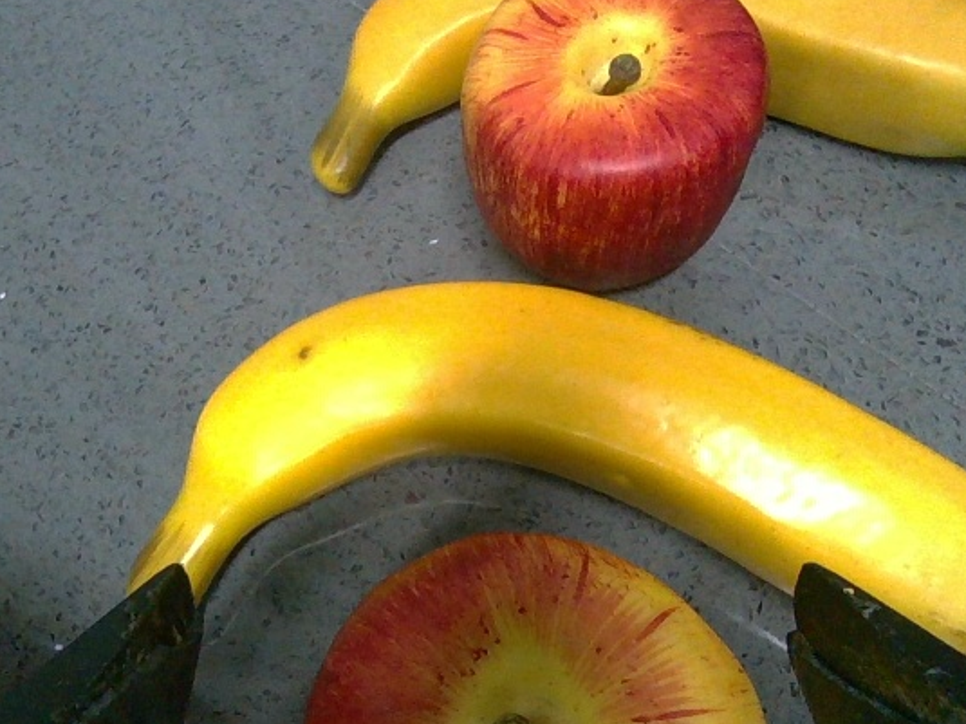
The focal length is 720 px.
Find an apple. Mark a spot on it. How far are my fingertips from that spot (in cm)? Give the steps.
Where the fingertips would meet: at (479, 576), depth ≈ 10.2 cm
Apple: at (520, 692), depth ≈ 10.3 cm
Ahead = object depth - fingertip depth = 10.3 - 10.2 = 0.1 cm
Right of the fingertips ≈ 0.6 cm
Down from the fingertips ≈ 1.7 cm
Total distance = √(ahead² + right² + down²) = √(0.1² + 0.6² + 1.7²) = 1.8 cm
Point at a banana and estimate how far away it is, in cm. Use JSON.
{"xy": [593, 390], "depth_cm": 14.6}
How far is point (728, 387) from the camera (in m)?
0.141
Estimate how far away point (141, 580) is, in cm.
16.0
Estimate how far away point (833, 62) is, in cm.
18.6
